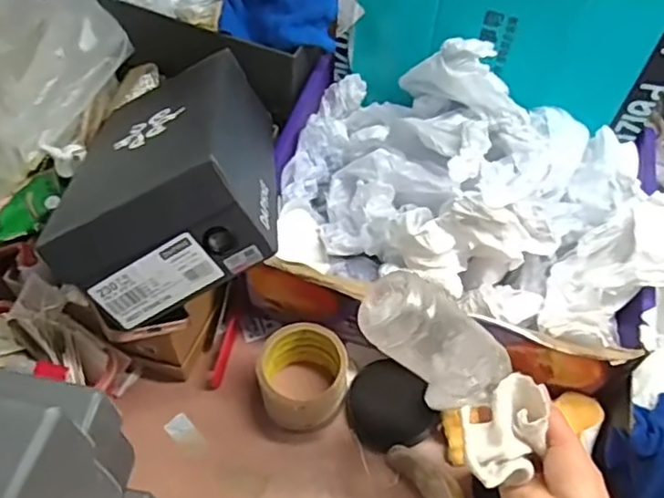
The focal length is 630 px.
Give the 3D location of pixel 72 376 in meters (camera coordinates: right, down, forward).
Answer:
(-0.243, 0.119, 0.592)

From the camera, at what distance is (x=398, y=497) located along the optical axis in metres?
0.636

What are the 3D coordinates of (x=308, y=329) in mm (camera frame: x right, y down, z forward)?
(-24, 82, 644)

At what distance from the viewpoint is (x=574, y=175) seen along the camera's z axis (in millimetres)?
714

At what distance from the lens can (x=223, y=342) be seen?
69.8cm

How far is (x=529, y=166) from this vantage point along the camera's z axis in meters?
0.686

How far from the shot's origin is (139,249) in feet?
1.607

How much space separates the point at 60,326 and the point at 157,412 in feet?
0.443

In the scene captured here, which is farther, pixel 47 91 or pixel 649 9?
pixel 47 91

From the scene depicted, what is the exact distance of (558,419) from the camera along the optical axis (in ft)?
1.587

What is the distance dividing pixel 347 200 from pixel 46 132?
31.9cm

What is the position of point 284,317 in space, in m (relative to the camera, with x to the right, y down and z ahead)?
(-0.055, 0.080, 0.729)

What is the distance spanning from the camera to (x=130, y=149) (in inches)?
22.87

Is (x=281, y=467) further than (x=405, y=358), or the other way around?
(x=281, y=467)

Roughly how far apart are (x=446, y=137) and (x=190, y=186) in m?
0.268

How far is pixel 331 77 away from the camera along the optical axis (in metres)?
0.778

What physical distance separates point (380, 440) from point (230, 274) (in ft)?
0.837

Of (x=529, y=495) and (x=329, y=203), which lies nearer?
(x=529, y=495)

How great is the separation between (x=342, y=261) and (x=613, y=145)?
0.324m

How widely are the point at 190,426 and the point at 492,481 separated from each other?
34.2 cm

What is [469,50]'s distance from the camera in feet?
2.048

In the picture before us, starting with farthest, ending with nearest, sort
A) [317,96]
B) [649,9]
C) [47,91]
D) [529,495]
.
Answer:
[317,96] > [47,91] > [649,9] > [529,495]

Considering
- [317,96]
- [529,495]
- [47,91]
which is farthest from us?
[317,96]
